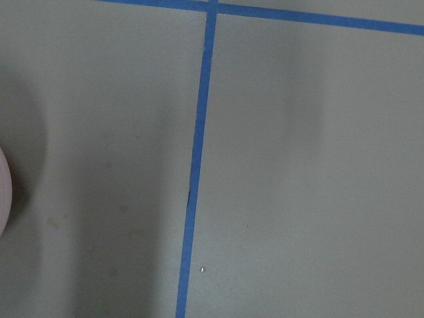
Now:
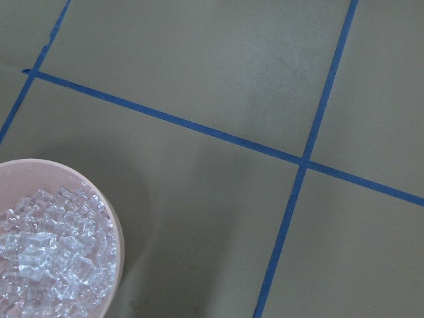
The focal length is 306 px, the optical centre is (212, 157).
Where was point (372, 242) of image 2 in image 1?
[308, 86]
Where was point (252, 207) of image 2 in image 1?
[160, 79]
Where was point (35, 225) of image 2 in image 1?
out of view
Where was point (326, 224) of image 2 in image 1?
[252, 78]
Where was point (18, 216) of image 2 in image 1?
out of view
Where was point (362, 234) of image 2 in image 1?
[295, 79]
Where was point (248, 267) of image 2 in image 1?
[171, 149]
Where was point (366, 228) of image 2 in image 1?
[298, 71]
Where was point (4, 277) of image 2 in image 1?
out of view
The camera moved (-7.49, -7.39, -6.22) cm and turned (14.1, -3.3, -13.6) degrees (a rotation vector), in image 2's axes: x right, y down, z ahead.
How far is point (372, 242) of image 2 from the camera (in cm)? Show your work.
Same point in image 1: (308, 86)
Lens distortion: small
Corrected for the turn = (308, 86) rotated by (-14.1, 3.3, 13.6) degrees = (331, 188)
Shift in y = 188 - 242 = -54 px
Pixels from centre = 188 - 157 = 31 px
Depth = (focal length * move down - pixels from centre * move ahead) / shift = (306 * (-7.39) - 31 * (-6.22)) / (-54) = (-2261.34 - (-192.82)) / (-54) = -2068.52 / (-54) = 38.3 cm
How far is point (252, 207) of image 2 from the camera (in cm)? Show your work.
Same point in image 1: (160, 79)
Lens distortion: small
Corrected for the turn = (160, 79) rotated by (-14.1, 3.3, 13.6) degrees = (190, 148)
Shift in x = 190 - 252 = -62 px
Pixels from centre = 190 - 212 = -22 px
Depth = (focal length * move right - pixels from centre * move ahead) / shift = (306 * (-7.49) - (-22) * (-6.22)) / (-62) = (-2291.94 - 136.84) / (-62) = -2428.78 / (-62) = 39.2 cm
